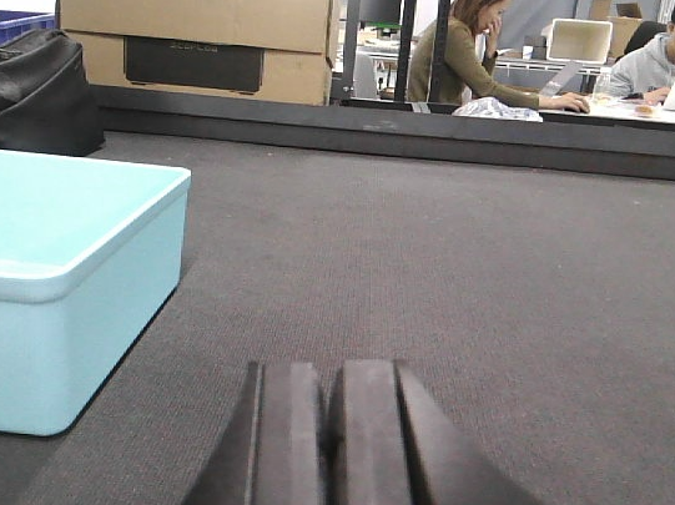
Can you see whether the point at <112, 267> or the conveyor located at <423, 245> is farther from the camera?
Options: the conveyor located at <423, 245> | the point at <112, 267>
the conveyor located at <423, 245>
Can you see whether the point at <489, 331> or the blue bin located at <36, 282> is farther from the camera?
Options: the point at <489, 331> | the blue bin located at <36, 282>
the point at <489, 331>
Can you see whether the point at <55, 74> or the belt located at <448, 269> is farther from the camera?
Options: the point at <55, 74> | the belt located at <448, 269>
the point at <55, 74>
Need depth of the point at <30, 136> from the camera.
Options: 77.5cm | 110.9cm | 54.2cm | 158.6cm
77.5cm
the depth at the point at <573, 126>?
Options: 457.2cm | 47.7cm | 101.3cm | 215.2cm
101.3cm
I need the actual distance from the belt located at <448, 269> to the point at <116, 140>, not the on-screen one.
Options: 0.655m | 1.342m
0.655m
